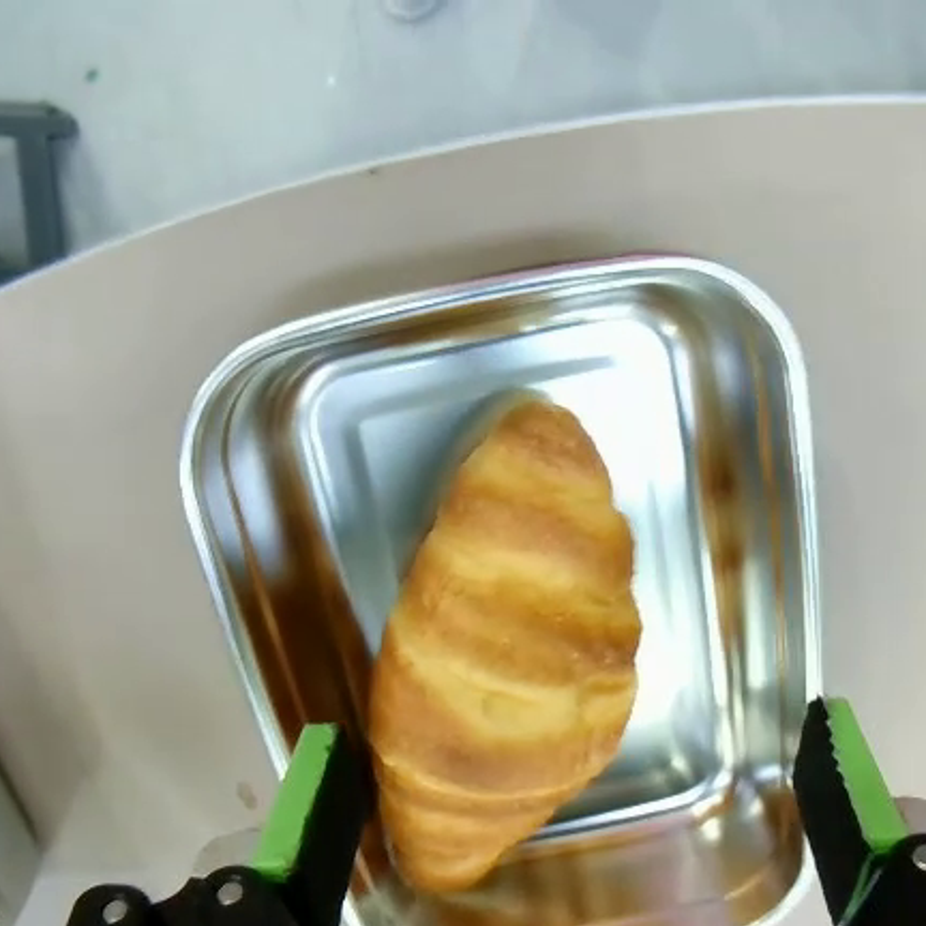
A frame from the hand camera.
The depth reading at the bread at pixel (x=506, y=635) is 175 millimeters.
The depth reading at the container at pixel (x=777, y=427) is 158 millimeters.
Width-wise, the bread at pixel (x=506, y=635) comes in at 63 millimeters.
